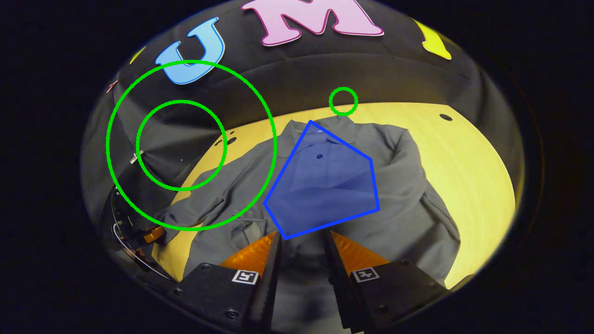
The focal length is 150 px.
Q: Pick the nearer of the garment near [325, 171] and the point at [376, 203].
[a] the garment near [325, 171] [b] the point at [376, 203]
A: b
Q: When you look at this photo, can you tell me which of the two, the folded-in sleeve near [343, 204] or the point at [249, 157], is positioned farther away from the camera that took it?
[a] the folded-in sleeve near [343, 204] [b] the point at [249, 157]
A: b
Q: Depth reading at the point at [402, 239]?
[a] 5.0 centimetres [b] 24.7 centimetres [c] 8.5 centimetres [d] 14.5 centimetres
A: d
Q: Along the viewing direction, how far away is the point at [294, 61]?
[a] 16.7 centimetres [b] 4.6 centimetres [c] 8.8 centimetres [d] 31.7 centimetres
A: d
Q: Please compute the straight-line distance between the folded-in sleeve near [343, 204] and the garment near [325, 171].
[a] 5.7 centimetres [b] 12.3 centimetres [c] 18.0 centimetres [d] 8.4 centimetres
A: b
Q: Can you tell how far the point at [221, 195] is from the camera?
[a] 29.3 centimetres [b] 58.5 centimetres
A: a
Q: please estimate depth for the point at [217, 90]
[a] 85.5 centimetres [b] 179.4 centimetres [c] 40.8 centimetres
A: c
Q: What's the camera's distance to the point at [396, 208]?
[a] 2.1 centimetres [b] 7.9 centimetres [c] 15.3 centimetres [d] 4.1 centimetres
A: c
